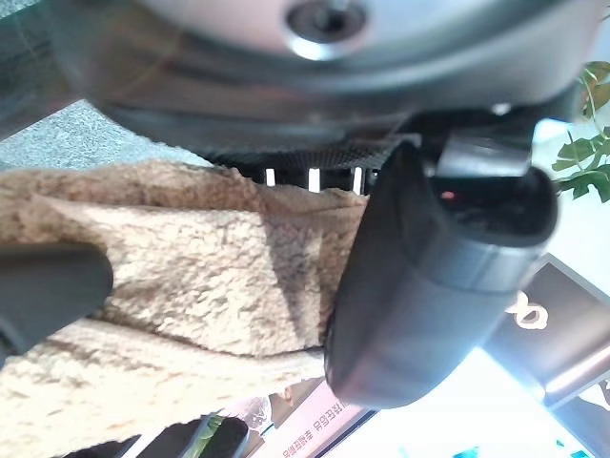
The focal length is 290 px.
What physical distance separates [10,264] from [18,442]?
0.064 m

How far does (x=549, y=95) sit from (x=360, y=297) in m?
0.054

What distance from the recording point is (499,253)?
49 millimetres

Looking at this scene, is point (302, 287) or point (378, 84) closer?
point (378, 84)

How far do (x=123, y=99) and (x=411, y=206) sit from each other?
0.183 feet

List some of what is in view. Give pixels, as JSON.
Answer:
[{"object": "cloth", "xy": [192, 268]}]

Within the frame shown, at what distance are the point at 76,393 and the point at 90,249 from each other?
0.146 ft

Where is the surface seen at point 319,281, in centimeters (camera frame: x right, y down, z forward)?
(0.0, 1.5, 10.3)

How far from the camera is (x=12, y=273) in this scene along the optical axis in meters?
0.065

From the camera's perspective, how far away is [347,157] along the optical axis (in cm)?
7.8

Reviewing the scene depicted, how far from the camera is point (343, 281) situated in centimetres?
8.2

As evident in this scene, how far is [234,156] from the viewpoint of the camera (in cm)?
9.7

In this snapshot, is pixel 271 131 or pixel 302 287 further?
pixel 302 287

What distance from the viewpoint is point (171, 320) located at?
89 mm

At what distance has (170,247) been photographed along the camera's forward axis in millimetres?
93

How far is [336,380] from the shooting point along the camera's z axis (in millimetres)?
92

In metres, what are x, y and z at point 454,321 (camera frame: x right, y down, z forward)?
(0.028, 0.017, 0.061)
